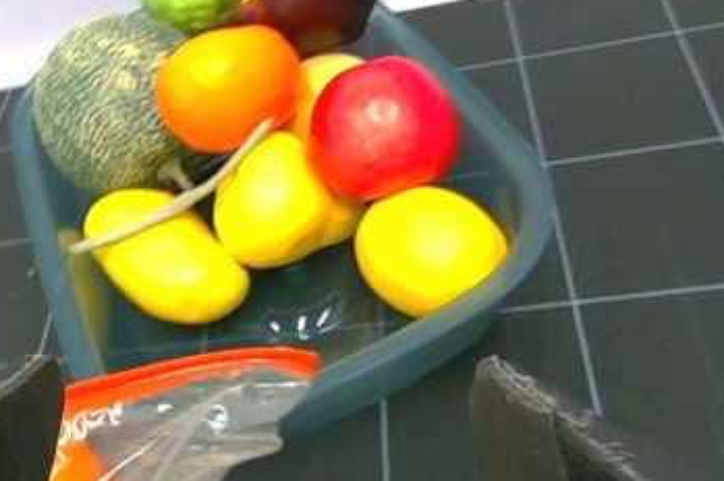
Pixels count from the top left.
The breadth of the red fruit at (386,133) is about 7.7 cm.
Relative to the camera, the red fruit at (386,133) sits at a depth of 40.8 cm.
